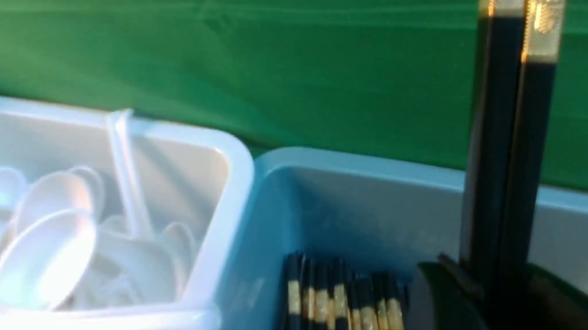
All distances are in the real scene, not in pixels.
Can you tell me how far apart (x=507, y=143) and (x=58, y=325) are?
0.669 ft

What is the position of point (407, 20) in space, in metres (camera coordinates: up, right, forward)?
(0.057, 0.045, 0.207)

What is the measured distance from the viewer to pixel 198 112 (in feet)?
0.94

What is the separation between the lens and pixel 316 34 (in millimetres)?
224

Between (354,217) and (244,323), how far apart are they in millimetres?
85

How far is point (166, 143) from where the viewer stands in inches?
11.09

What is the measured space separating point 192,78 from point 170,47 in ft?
0.07

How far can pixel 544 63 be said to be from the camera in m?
0.09

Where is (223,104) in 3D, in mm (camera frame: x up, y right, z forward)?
(32, -38, 275)

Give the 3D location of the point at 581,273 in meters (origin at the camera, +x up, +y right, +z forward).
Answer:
(-0.056, 0.149, 0.273)

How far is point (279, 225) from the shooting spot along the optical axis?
0.31 meters

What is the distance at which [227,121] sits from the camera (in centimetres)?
28.4

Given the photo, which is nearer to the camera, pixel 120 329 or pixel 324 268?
pixel 120 329

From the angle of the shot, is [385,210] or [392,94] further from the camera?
[385,210]

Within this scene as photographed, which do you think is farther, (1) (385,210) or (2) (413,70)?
(1) (385,210)

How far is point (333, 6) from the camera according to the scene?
0.691 feet

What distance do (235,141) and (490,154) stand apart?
198 mm

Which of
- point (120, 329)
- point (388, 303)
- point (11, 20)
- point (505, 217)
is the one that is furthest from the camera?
point (388, 303)

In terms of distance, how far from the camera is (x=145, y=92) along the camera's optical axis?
0.932ft

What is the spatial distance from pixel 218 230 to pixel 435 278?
0.549 feet

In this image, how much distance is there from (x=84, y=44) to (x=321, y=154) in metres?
0.14

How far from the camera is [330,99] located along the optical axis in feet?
0.82

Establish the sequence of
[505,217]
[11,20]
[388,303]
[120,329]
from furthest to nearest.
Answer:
[388,303] > [11,20] > [120,329] > [505,217]
